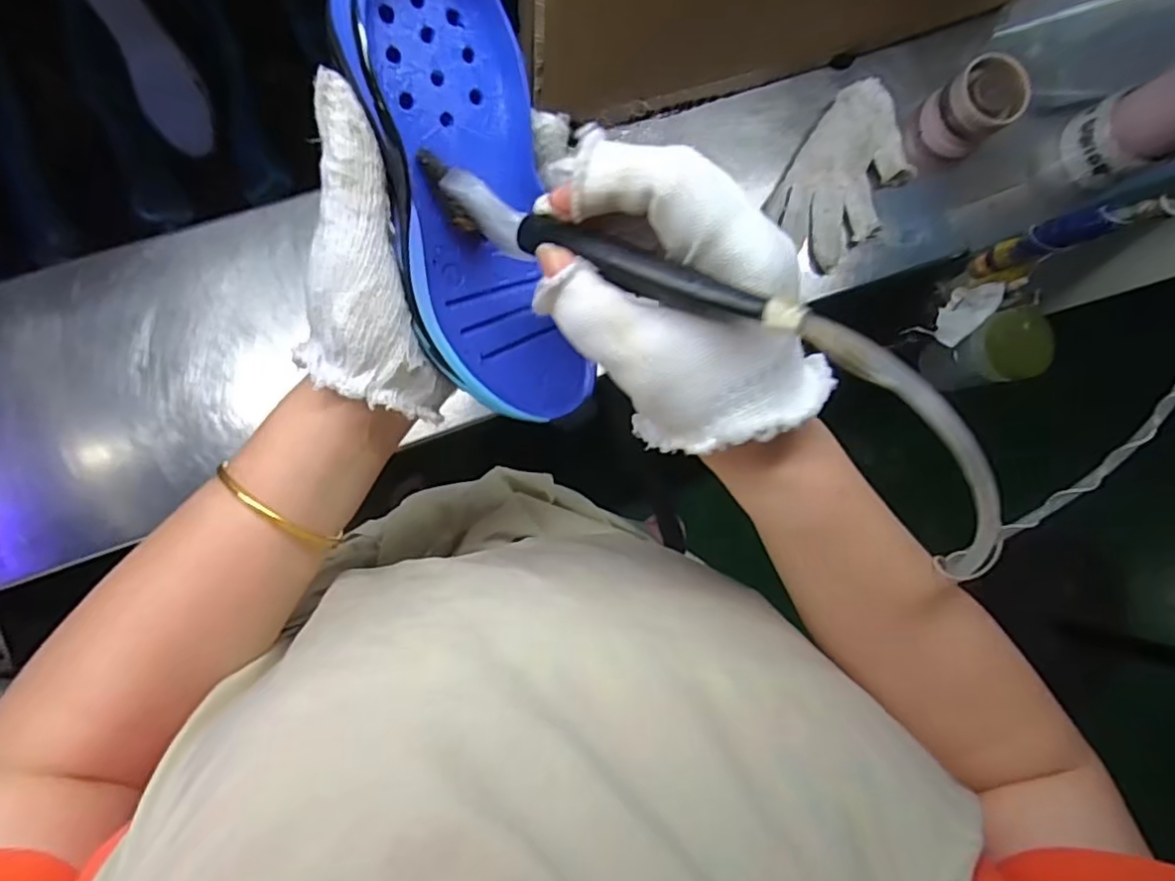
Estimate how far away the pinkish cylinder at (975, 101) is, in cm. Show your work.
Opposite edges: (915, 153), (1024, 66)
True size: about 13.1 cm
Size in pixels = sqrt((1024 - 915)^2 + (153 - 66)^2) = 139 px
Focal length: about 650 px
Distance = focal length * true size / size in pixels = 650 * 13.1 / 139 = 61.3 cm
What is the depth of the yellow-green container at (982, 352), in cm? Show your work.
Opposite edges: (919, 370), (1054, 332)
True size: about 15.7 cm
Size in pixels = sqrt((1054 - 919)^2 + (370 - 332)^2) = 140 px
Distance = focal length * true size / size in pixels = 650 * 15.7 / 140 = 72.9 cm
